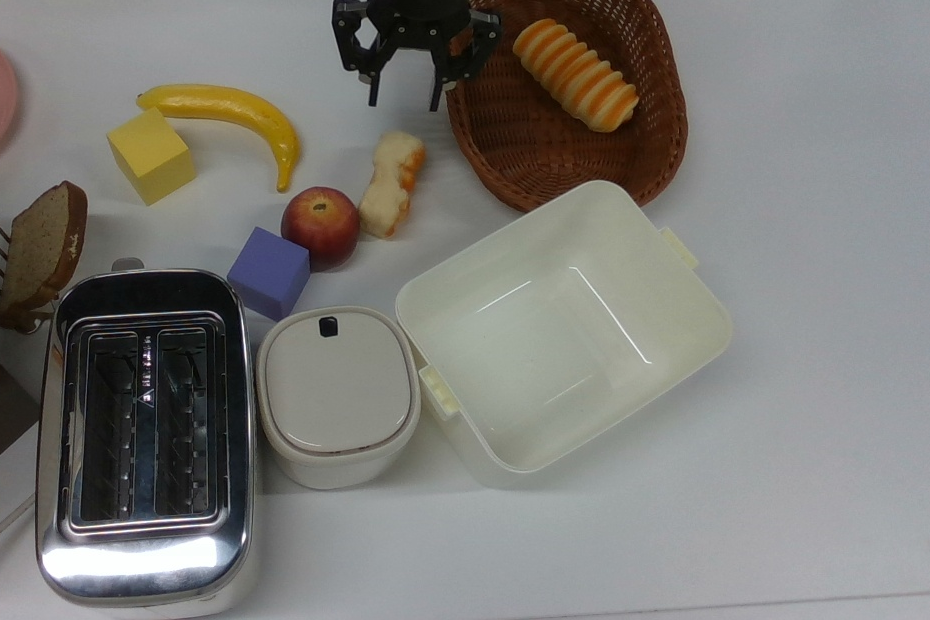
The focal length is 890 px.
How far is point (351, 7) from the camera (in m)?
0.723
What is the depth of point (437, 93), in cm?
78.6
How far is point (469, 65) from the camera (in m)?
0.754
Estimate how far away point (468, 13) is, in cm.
71.4
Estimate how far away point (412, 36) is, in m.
0.734
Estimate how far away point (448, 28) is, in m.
0.723
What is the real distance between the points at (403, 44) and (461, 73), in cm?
5.9
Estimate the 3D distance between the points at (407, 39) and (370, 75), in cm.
5.1
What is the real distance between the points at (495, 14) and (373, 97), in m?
0.129
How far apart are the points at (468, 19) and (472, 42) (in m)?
0.038
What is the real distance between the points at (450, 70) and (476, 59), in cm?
2.4
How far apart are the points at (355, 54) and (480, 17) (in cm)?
10.7
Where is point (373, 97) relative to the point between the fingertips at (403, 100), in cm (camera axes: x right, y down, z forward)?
-2.8, 0.0, -1.6
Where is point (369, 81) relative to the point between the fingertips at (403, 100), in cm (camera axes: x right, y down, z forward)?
-3.2, -1.2, -2.5
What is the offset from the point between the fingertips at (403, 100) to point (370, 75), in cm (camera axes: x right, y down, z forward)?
-3.1, -1.5, -3.8
